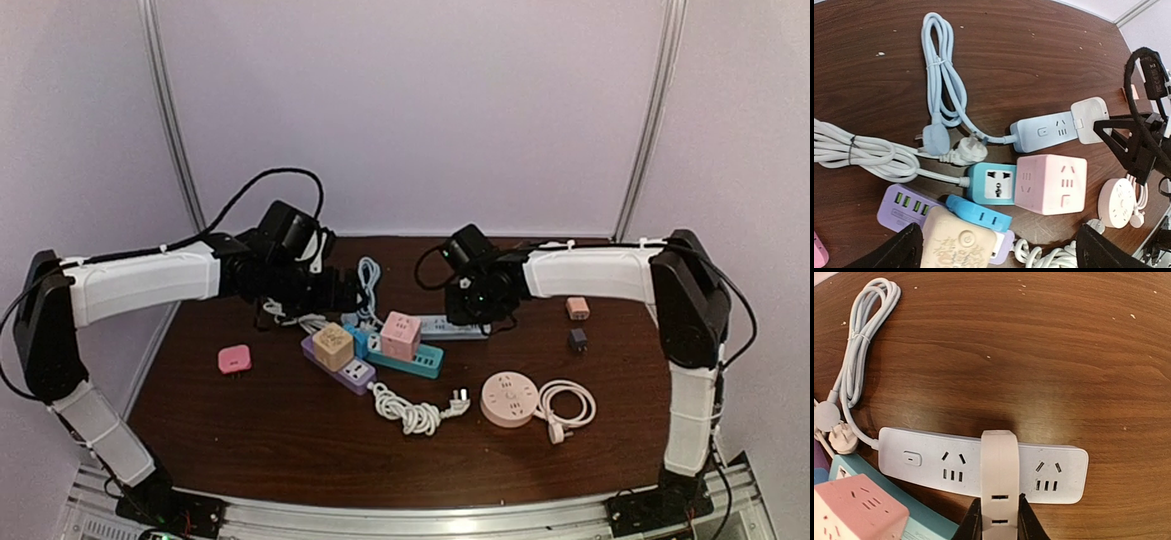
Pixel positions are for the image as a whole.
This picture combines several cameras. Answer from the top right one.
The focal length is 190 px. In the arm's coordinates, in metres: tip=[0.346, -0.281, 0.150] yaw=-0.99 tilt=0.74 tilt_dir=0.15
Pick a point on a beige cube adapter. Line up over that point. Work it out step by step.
Beige cube adapter: at (955, 246)
Where the gripper would land: (974, 219)
Error right in the picture ≈ -0.016 m
Error up in the picture ≈ -0.021 m
Picture right, in the arm's axes = (cos(yaw), sin(yaw)) = (cos(-0.99), sin(-0.99)) = (0.549, -0.836)
Picture up, in the arm's axes = (-sin(yaw), cos(yaw)) = (0.836, 0.549)
Move = error right * picture right + error up * picture up = -0.016 * (0.549, -0.836) + (-0.021) * (0.836, 0.549) = (-0.026, 0.002) m
Goal = tip + move = (0.346, -0.281) + (-0.026, 0.002) = (0.320, -0.279) m
Length of the move = sqrt((-0.026)^2 + 0.002^2) = 0.026 m
Lined up before the move (within 0.02 m)? 0.026 >= 0.02, so no
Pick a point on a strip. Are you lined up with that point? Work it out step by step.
Strip: at (1042, 131)
Where the gripper would land: (974, 219)
Error right in the picture ≈ 0.108 m
Error up in the picture ≈ 0.101 m
Picture right, in the arm's axes = (cos(yaw), sin(yaw)) = (cos(-0.99), sin(-0.99)) = (0.549, -0.836)
Picture up, in the arm's axes = (-sin(yaw), cos(yaw)) = (0.836, 0.549)
Move = error right * picture right + error up * picture up = 0.108 * (0.549, -0.836) + 0.101 * (0.836, 0.549) = (0.144, -0.035) m
Goal = tip + move = (0.346, -0.281) + (0.144, -0.035) = (0.490, -0.316) m
Length of the move = sqrt(0.144^2 + (-0.035)^2) = 0.148 m
Lined up (within 0.02 m)? 0.148 >= 0.02, so no
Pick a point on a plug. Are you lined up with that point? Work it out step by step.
Plug: at (1087, 120)
Where the gripper would land: (974, 219)
Error right in the picture ≈ 0.169 m
Error up in the picture ≈ 0.117 m
Picture right, in the arm's axes = (cos(yaw), sin(yaw)) = (cos(-0.99), sin(-0.99)) = (0.549, -0.836)
Picture up, in the arm's axes = (-sin(yaw), cos(yaw)) = (0.836, 0.549)
Move = error right * picture right + error up * picture up = 0.169 * (0.549, -0.836) + 0.117 * (0.836, 0.549) = (0.191, -0.077) m
Goal = tip + move = (0.346, -0.281) + (0.191, -0.077) = (0.537, -0.358) m
Length of the move = sqrt(0.191^2 + (-0.077)^2) = 0.206 m
Lined up (within 0.02 m)? 0.206 >= 0.02, so no
